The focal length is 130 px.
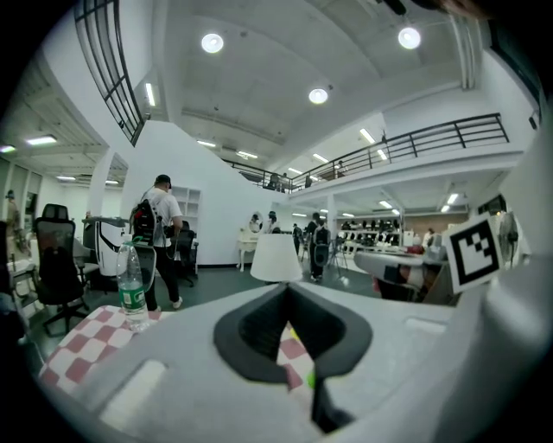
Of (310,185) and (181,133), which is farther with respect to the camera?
(310,185)

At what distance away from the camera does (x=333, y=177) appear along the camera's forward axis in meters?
4.290

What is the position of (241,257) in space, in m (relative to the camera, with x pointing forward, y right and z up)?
(2.766, -0.930, -0.826)

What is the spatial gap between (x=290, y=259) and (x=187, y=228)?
1.948 metres

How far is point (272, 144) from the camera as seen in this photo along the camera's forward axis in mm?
6055

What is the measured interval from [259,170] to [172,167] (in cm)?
316.7

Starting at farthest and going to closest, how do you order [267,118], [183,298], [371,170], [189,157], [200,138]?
[200,138] > [267,118] > [371,170] > [189,157] > [183,298]

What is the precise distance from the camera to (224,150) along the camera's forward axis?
6.068 meters

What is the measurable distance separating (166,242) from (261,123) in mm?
5792

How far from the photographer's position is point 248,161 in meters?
7.109

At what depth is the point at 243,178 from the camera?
10.415 feet

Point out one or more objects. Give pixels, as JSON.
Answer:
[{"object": "backpack", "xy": [157, 226]}]

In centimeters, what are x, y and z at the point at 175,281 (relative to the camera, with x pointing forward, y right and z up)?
(121.2, -128.7, -73.4)

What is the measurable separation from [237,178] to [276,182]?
2.604 metres

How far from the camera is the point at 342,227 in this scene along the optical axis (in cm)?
360.7

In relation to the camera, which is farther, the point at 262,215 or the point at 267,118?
the point at 267,118

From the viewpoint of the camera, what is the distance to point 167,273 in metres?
1.134

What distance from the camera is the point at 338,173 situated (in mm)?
3981
